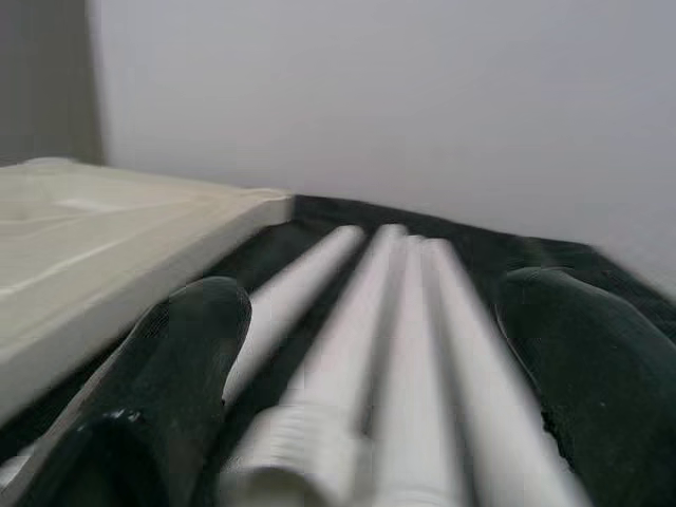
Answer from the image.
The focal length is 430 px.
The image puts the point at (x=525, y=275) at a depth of 9.1 cm.
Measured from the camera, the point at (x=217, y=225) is 41.0 cm away.
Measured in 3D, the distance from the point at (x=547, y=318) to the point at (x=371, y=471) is 10.8 cm.
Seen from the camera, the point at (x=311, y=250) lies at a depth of 40.5 cm.
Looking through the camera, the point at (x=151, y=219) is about 44.2 cm away.
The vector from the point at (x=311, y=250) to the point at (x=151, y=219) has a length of 17.4 cm.
